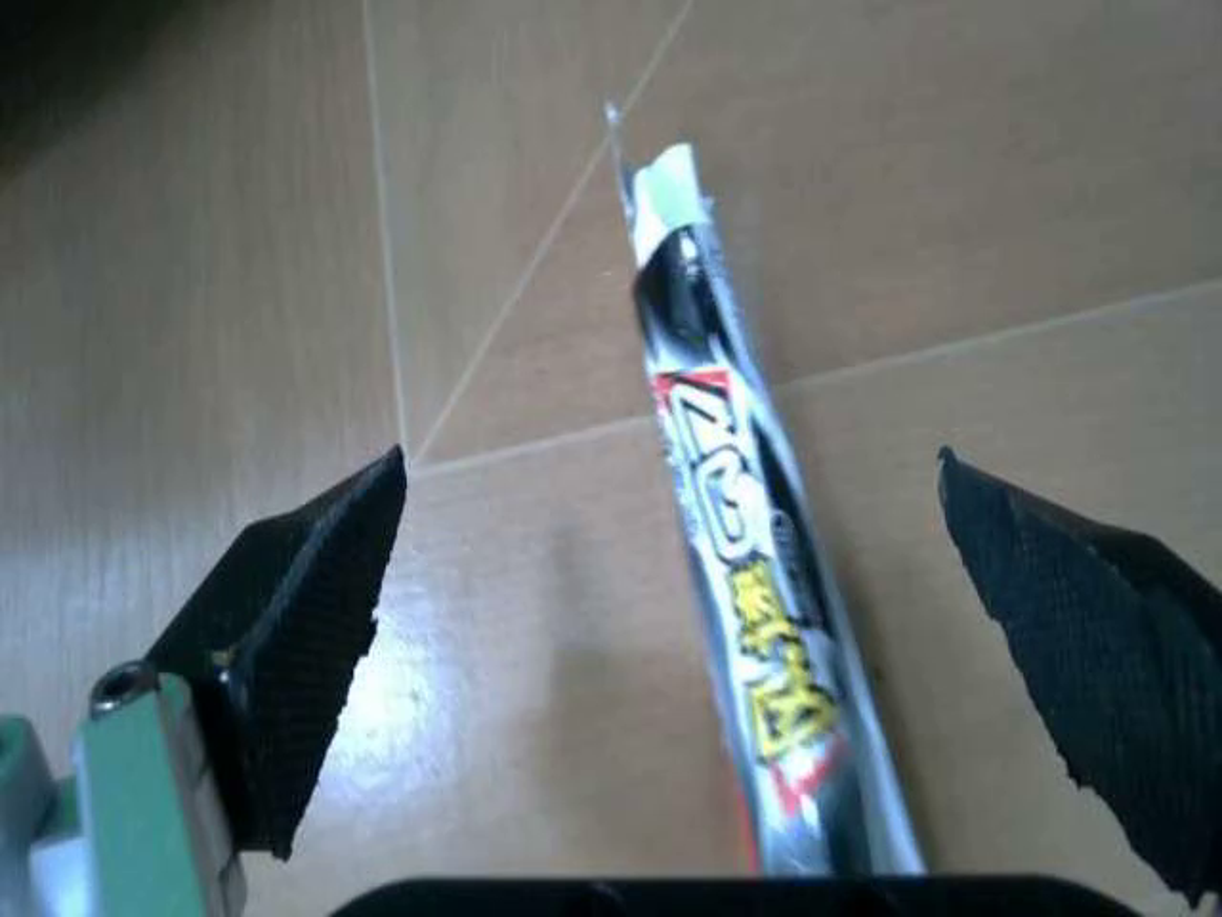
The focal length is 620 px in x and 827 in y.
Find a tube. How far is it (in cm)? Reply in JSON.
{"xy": [753, 612], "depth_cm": 16.8}
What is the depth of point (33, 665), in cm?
19.2
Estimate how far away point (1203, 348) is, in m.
0.230
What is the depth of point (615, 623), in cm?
20.3
